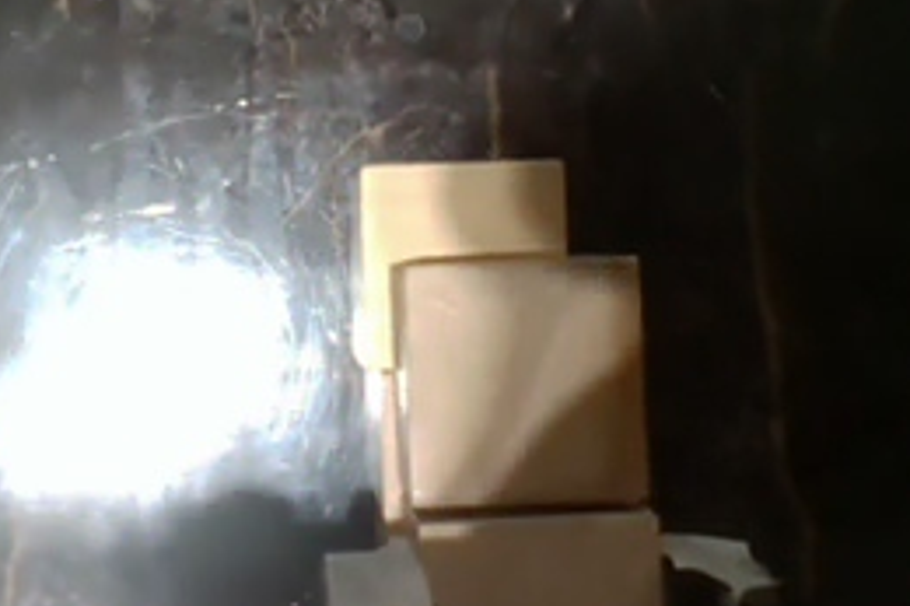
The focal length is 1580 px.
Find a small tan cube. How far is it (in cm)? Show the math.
Location: (519, 327)
Edge pixels: (513, 260), (525, 505)
Span in pixels = √((525 − 513)² + (505 − 260)²) = 245 px
Real span ≈ 3.0 cm
Distance from the camera = focal length × real span ÷ span in pixels = 1580 × 3.0 ÷ 245 = 19.3 cm
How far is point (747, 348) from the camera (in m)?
0.255
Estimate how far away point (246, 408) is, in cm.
25.7
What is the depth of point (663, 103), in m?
0.257
